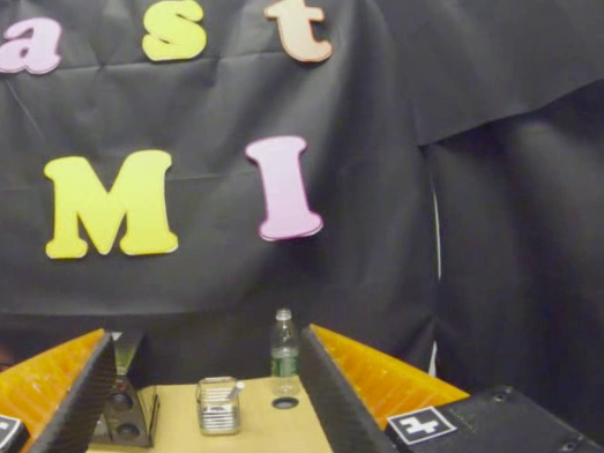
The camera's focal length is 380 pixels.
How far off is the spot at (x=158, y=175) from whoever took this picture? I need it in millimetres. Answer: 931 mm
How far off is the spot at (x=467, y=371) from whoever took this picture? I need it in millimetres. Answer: 917 mm
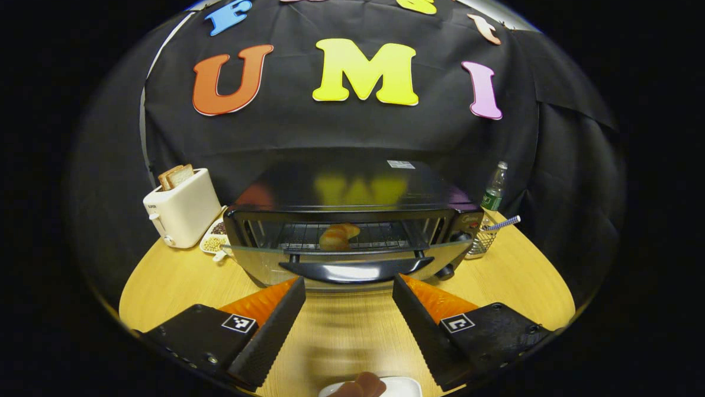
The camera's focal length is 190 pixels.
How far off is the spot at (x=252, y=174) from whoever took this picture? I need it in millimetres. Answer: 549 mm
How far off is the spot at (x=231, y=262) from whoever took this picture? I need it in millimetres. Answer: 312 mm
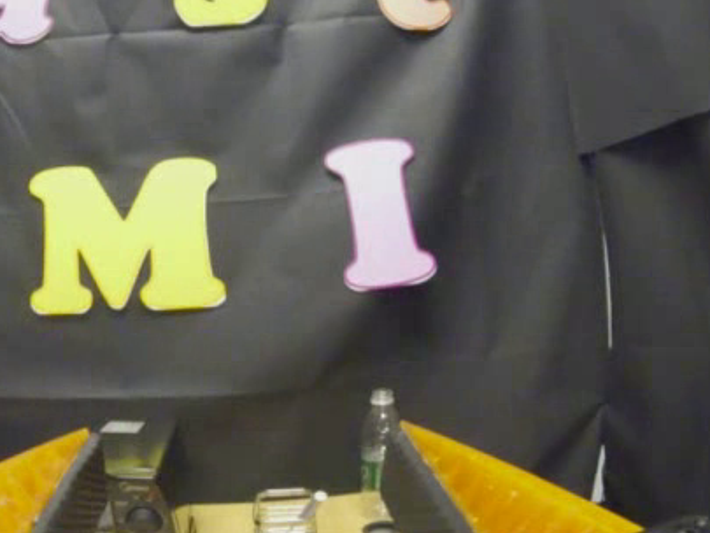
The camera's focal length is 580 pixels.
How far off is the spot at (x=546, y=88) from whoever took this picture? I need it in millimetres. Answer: 1116 mm
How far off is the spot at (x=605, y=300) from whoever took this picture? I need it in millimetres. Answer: 1088 mm
